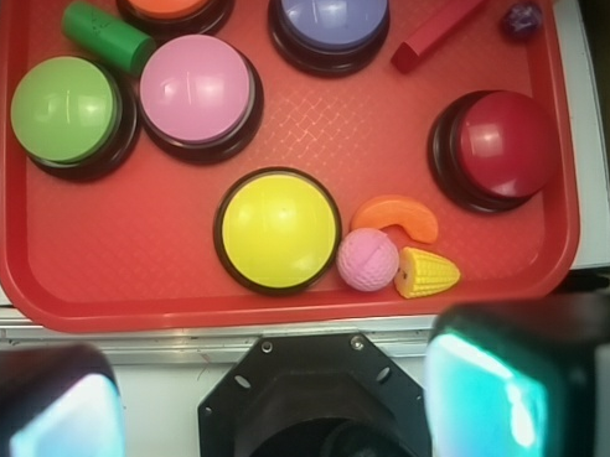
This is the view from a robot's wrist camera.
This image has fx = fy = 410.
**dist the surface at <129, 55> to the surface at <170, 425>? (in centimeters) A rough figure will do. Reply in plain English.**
My estimate is 26 centimeters.

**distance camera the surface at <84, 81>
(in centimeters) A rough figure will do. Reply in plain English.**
Roughly 26 centimeters.

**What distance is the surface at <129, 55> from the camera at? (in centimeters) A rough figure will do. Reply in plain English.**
Roughly 26 centimeters from the viewpoint.

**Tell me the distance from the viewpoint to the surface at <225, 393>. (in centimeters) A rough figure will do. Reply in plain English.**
It's 27 centimeters away.

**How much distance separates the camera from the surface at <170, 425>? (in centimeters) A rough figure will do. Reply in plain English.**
The surface at <170, 425> sits about 28 centimeters away.

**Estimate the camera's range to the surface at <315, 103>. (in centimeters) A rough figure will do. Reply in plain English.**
That's 30 centimeters.

